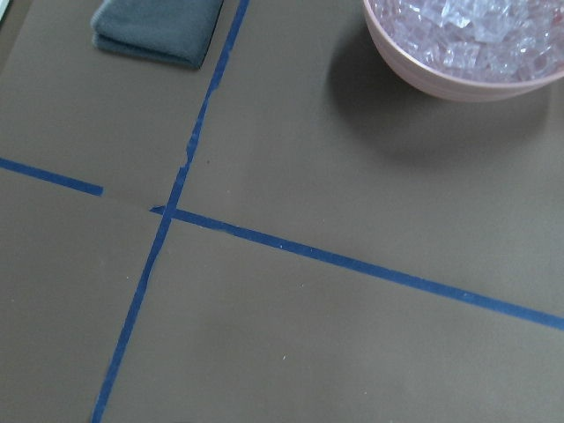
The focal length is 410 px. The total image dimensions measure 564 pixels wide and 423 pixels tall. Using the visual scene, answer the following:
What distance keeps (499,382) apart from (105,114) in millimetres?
436

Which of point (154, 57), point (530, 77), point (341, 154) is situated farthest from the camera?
point (154, 57)

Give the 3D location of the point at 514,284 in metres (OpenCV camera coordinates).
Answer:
(0.197, 0.063, 0.346)

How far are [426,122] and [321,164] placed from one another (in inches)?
4.17

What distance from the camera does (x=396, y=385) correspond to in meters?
0.341

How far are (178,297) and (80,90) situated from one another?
0.238 m

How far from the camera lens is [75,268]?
0.385 m

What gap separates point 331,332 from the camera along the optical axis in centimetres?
35.3

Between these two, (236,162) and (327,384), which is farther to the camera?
(236,162)

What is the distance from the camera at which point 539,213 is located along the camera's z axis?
0.355 meters

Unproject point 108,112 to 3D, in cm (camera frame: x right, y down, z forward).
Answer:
(-17.6, -9.9, 41.2)

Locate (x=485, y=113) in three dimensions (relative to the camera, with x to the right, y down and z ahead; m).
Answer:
(0.186, -0.090, 0.376)

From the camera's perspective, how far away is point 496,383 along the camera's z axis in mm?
334

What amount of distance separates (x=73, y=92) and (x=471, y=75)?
37.8 cm

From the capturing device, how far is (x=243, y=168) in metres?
0.388

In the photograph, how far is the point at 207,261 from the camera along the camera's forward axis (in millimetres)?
375

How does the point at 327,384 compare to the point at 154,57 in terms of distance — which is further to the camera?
the point at 154,57

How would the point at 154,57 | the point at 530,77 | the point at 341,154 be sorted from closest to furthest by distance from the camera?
1. the point at 530,77
2. the point at 341,154
3. the point at 154,57

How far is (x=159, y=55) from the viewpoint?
0.412 m

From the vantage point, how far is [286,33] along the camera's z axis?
410 mm

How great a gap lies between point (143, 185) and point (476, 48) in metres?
0.317

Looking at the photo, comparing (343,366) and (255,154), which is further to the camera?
(255,154)

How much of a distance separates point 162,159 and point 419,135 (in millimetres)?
245
